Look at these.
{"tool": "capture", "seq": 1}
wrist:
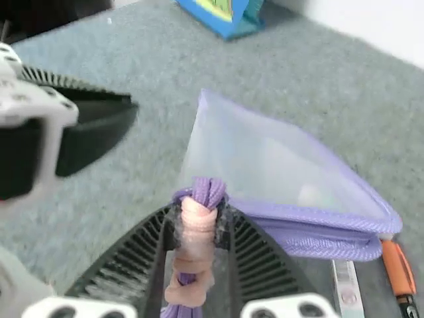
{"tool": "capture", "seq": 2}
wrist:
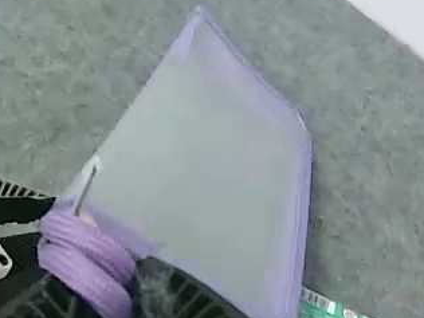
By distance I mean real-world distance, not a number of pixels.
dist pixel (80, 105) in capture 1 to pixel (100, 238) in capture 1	6.4 inches
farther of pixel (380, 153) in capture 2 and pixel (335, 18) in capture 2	Pixel (335, 18) in capture 2
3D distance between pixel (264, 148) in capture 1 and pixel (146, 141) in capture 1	5.3 inches
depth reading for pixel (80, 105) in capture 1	5.8 inches
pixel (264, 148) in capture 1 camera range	12.2 inches
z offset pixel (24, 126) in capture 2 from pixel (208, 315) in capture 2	11.7 inches
